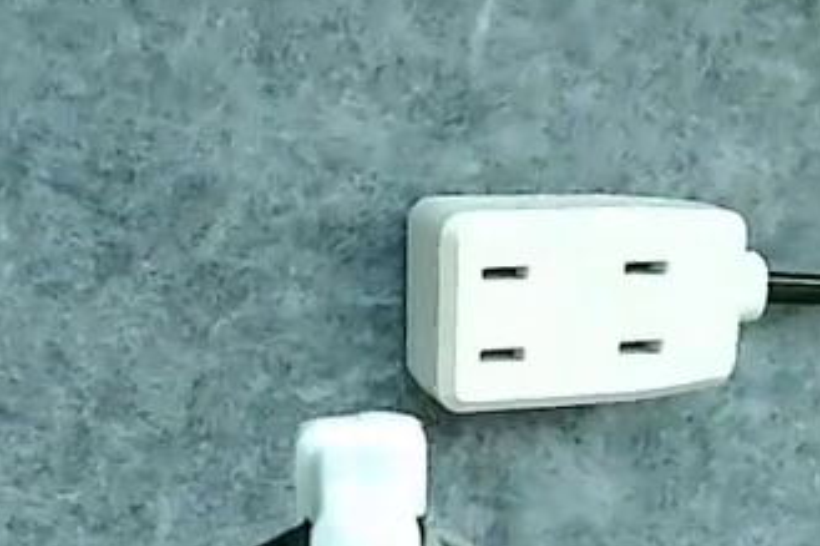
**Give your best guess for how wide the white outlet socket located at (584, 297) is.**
About 3.2 centimetres across.

